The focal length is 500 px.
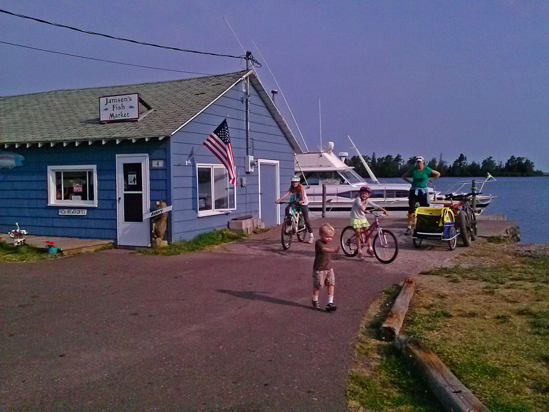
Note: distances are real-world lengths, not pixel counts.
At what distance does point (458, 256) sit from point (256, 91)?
843 cm

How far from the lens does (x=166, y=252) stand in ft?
38.0

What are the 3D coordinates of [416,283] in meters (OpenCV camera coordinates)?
(2.35, 1.28, 8.30)

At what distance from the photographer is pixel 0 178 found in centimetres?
1444

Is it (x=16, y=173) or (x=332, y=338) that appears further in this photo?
(x=16, y=173)

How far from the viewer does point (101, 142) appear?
12.6 metres

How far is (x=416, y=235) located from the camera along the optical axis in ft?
38.2

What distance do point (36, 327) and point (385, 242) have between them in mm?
6432

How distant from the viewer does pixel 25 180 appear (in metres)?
14.1

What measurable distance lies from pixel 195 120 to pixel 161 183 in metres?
1.97

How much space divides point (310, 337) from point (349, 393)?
1.44 metres

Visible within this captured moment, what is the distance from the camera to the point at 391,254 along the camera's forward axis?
1003 centimetres

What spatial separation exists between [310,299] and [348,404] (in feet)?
10.7

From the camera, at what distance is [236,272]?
30.9ft

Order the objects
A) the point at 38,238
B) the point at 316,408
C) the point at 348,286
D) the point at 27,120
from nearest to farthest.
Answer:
the point at 316,408
the point at 348,286
the point at 38,238
the point at 27,120

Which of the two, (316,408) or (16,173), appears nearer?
(316,408)

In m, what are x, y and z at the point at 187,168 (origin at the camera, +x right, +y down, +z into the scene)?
(-2.20, -0.95, 12.70)

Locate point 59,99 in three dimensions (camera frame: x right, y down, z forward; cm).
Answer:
(-746, -370, 1739)

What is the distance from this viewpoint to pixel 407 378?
4477 mm

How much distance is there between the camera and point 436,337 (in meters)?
5.50

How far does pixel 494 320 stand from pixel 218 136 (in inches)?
343

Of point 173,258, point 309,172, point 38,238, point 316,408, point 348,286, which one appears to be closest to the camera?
point 316,408

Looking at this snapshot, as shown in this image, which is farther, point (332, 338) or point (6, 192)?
point (6, 192)
